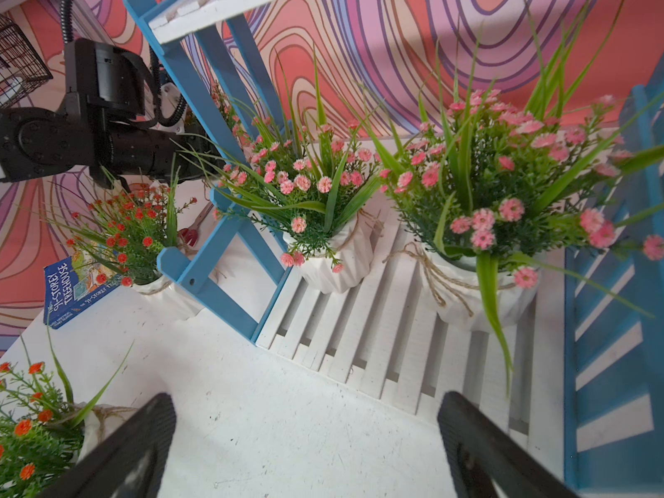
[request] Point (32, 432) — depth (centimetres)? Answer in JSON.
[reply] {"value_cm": 19.1}
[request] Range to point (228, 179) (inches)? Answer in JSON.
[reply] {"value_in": 9.9}
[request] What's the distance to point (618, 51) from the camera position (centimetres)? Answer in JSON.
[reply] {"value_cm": 35.2}
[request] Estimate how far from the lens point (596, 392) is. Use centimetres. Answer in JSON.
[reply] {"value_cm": 19.3}
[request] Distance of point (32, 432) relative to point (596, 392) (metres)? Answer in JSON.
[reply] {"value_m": 0.396}
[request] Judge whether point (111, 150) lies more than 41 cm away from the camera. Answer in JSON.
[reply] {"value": false}
